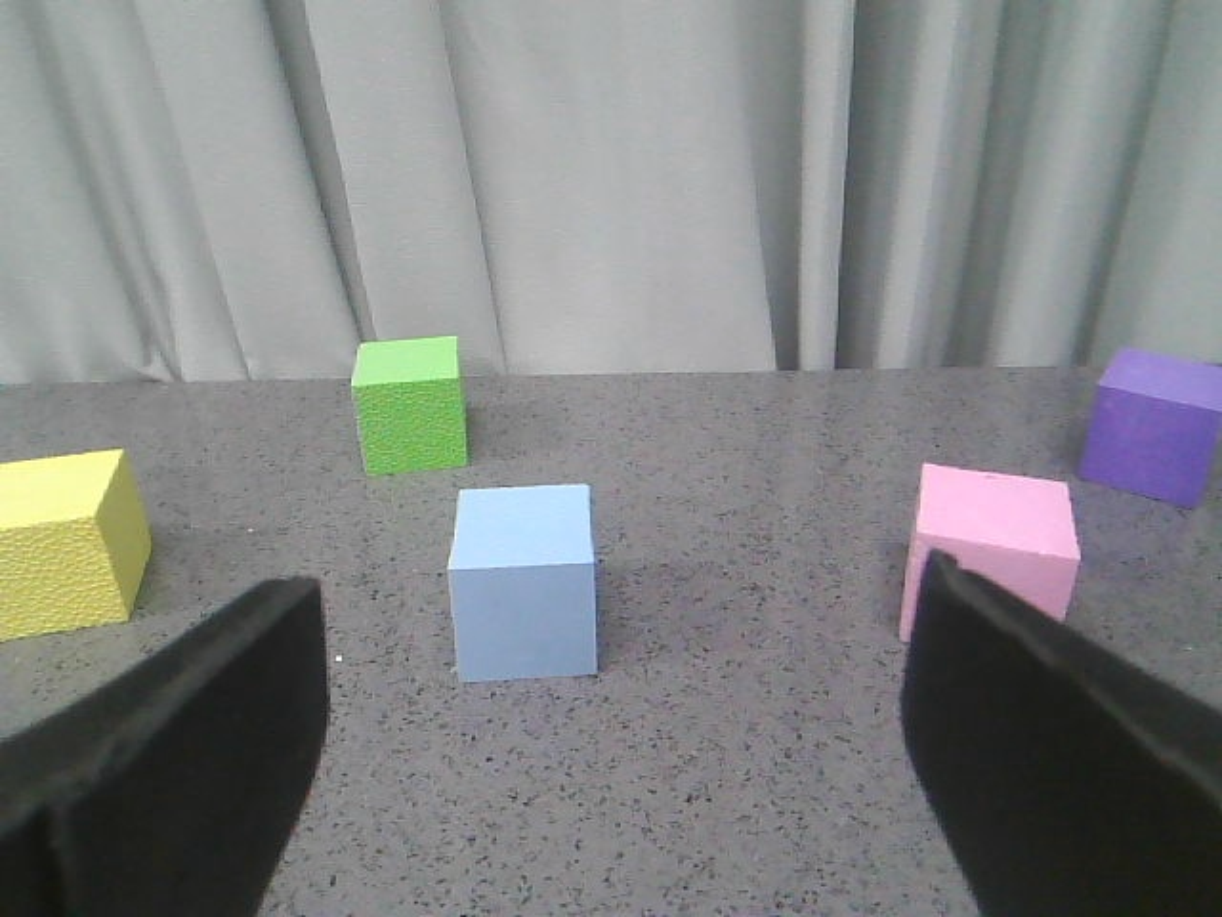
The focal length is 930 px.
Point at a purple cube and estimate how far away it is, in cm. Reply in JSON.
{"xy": [1156, 421], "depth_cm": 49.9}
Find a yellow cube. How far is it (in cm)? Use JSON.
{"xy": [73, 526], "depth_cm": 41.9}
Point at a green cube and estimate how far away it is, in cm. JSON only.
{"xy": [405, 381], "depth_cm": 53.3}
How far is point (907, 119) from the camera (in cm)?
61.7
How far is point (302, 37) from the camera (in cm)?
59.5
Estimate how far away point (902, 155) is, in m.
0.628
